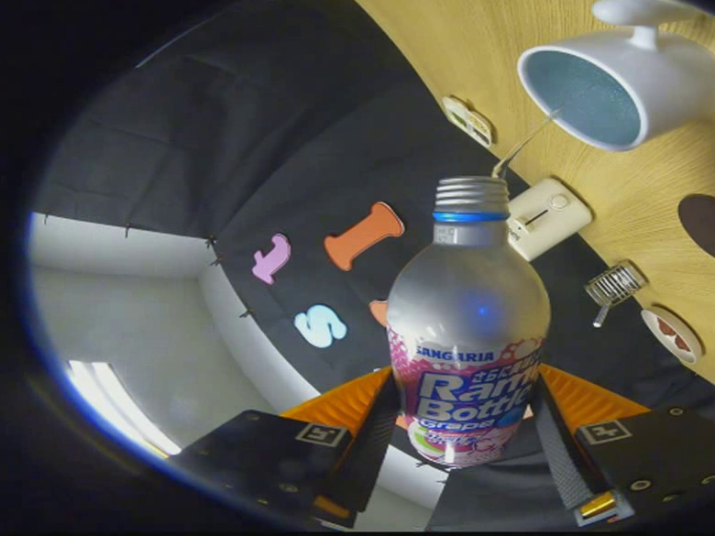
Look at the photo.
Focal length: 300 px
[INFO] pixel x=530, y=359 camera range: 9.1cm.
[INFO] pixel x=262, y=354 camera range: 179.5cm.
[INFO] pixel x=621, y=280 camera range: 40.1cm.
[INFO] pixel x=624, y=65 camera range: 5.1cm.
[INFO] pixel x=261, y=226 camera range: 115.8cm.
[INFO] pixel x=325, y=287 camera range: 106.5cm.
